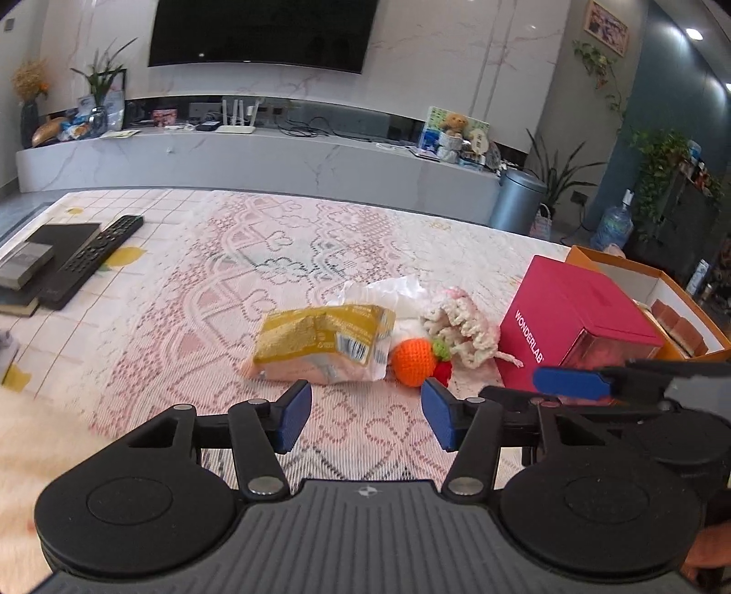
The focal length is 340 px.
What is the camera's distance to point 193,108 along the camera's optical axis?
1487 millimetres

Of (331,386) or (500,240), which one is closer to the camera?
(331,386)

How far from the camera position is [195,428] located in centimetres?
8.2

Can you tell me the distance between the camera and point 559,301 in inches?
9.68

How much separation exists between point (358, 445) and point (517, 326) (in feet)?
0.611

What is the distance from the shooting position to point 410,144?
1.802 meters

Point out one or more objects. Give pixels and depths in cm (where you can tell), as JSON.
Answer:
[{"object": "remote", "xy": [98, 249], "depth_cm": 32.9}, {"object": "red-lidded clear box", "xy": [575, 310]}, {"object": "lace-covered tabletop", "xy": [191, 293]}, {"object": "orange box", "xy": [658, 283], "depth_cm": 44.8}]

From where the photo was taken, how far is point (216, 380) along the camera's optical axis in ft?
0.819

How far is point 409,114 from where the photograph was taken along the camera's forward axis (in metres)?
1.689

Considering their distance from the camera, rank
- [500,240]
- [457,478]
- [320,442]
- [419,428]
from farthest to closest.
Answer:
[500,240] > [419,428] > [320,442] > [457,478]

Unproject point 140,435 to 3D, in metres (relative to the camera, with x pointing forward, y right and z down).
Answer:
(0.071, -0.060, 0.034)

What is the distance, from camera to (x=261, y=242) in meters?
0.429

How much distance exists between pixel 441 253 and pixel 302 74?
5.117 ft

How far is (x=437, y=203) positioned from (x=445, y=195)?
0.201ft

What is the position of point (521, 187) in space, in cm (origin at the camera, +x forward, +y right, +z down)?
(156.4, 79.5, -60.3)

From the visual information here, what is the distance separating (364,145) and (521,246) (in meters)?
1.227

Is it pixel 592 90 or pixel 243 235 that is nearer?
pixel 243 235

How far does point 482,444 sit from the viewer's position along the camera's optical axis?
75 mm
